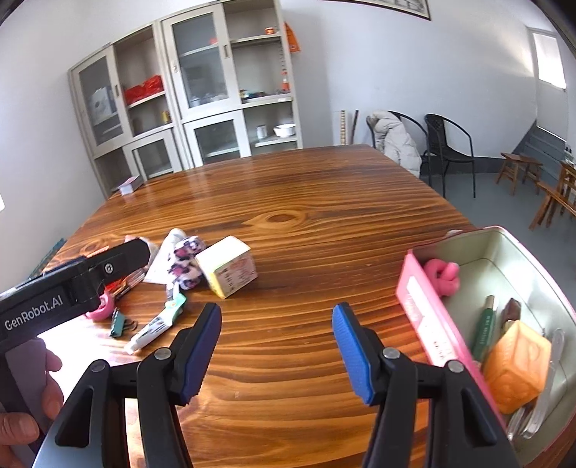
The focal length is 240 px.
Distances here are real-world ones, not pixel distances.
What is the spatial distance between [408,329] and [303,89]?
2012mm

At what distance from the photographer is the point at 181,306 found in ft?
0.793

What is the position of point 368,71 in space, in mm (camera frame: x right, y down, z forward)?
(732, -1454, 1654)

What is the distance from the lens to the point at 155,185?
70.3cm

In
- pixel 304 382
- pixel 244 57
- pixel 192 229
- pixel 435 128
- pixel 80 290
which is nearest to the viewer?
pixel 80 290

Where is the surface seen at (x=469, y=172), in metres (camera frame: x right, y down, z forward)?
(2.291, -0.802, 2.264)

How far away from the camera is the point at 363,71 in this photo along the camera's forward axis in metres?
1.653

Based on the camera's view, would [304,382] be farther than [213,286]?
No

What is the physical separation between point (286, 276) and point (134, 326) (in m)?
0.206

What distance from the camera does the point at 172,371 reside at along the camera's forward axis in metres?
0.064

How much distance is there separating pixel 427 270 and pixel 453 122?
101.67 inches

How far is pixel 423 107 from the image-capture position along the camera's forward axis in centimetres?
184.8

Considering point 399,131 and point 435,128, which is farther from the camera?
point 435,128

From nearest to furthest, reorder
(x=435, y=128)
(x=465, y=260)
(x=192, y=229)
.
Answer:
(x=465, y=260)
(x=192, y=229)
(x=435, y=128)

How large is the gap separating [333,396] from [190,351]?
0.145m

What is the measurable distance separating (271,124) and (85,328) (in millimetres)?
1883

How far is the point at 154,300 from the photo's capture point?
0.268m

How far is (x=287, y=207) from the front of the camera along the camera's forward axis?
434 mm

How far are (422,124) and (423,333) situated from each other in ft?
8.172

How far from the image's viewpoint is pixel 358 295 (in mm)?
249

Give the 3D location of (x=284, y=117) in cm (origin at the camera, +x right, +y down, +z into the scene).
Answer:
(-2.0, -95.5, 177.5)

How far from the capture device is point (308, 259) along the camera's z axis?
0.309 metres

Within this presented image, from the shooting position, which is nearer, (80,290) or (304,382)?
(80,290)
